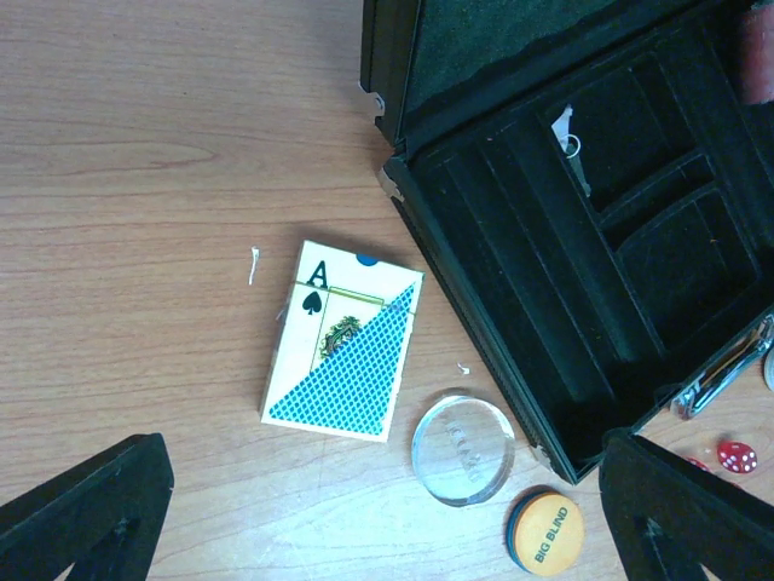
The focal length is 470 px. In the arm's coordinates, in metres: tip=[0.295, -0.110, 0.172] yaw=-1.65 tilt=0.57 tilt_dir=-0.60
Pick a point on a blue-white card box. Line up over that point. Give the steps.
Blue-white card box: pixel (345, 354)
Where the gripper would land: (298, 379)
Error right in the image: about 0.022 m
Error up in the image: about 0.011 m
Image right, in the arm's axes = (cos(yaw), sin(yaw)) = (cos(-1.65), sin(-1.65)) = (-0.079, -0.997)
Image up, in the arm's axes = (-sin(yaw), cos(yaw)) = (0.997, -0.079)
Move = error right * image right + error up * image up = 0.022 * (-0.079, -0.997) + 0.011 * (0.997, -0.079) = (0.009, -0.023) m
Goal = tip + move = (0.295, -0.110) + (0.009, -0.023) = (0.304, -0.133) m
Distance to move = sqrt(0.009^2 + (-0.023)^2) = 0.025 m
Already lined up (within 0.02 m)? 0.025 >= 0.02, so no
